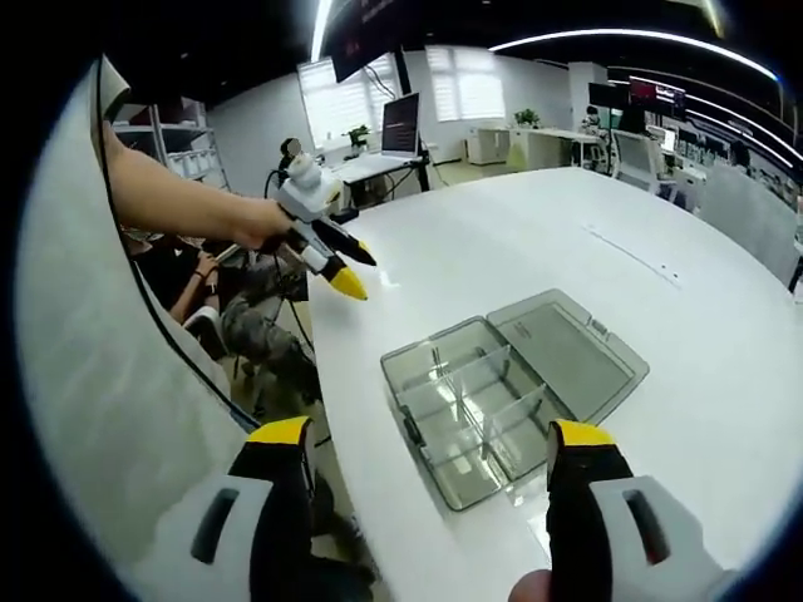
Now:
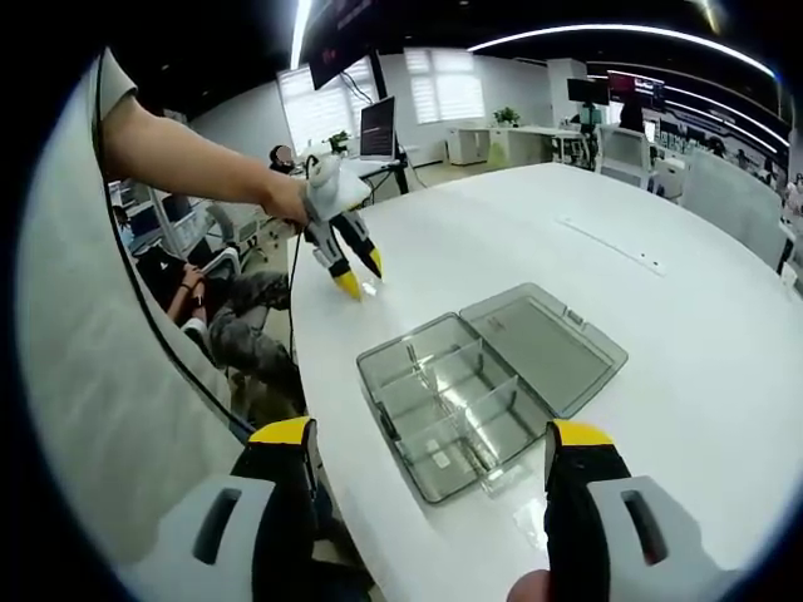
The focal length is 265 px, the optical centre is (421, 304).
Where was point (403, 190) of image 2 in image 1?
[424, 187]
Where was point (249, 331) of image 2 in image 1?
[262, 322]
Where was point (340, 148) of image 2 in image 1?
[360, 142]
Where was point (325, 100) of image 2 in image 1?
[347, 94]
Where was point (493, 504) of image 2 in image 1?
[514, 513]
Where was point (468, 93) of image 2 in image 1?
[489, 93]
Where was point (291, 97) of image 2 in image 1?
[312, 89]
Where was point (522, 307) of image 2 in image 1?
[548, 314]
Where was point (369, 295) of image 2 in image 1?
[389, 294]
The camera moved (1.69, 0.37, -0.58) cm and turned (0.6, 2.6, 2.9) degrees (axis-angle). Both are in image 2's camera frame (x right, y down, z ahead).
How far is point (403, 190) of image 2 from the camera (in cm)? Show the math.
In image 1: (424, 187)
Lens distortion: too large to triangulate
Depth by eye ≈ 102.4 cm
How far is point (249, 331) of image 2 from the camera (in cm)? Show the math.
In image 1: (262, 322)
Lens distortion: too large to triangulate
Depth by eye ≈ 71.9 cm
